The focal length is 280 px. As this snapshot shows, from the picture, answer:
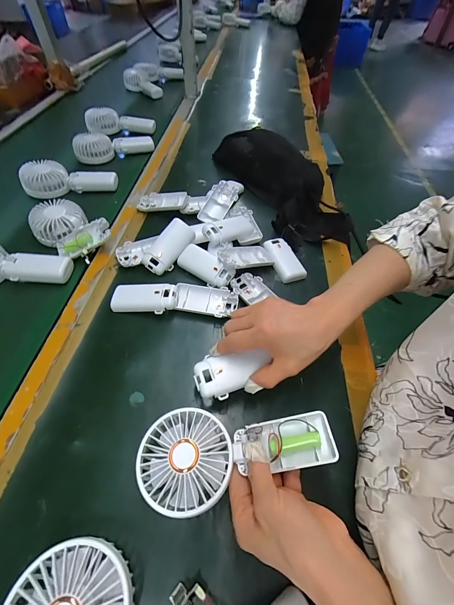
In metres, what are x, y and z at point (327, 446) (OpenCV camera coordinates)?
(0.093, 0.134, 0.256)

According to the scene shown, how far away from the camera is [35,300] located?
454mm

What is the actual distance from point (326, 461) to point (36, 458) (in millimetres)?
283

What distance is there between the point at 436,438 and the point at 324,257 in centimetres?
33.0

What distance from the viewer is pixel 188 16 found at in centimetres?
85.0

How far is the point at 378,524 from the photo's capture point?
20.8cm

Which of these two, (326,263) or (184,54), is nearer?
(326,263)

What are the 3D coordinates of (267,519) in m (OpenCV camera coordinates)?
(0.030, 0.159, 0.202)

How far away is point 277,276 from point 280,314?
0.606ft

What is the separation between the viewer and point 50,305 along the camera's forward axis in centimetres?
46.0

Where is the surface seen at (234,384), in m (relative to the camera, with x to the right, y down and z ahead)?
(0.008, 0.089, 0.299)

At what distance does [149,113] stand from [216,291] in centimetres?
97.5

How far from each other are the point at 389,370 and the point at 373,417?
46mm

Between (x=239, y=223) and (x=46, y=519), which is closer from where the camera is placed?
(x=46, y=519)

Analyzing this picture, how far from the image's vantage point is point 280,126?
0.932 meters

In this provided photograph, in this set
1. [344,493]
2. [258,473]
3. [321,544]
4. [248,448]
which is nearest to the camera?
[321,544]

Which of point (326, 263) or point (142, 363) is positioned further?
point (326, 263)

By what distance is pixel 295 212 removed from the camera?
0.525 metres

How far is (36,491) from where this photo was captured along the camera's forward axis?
26.5cm

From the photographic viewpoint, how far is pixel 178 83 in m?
1.205

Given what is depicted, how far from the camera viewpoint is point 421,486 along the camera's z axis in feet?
0.660

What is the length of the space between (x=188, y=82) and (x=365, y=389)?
1128 millimetres

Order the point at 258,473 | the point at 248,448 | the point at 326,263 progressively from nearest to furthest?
the point at 258,473
the point at 248,448
the point at 326,263
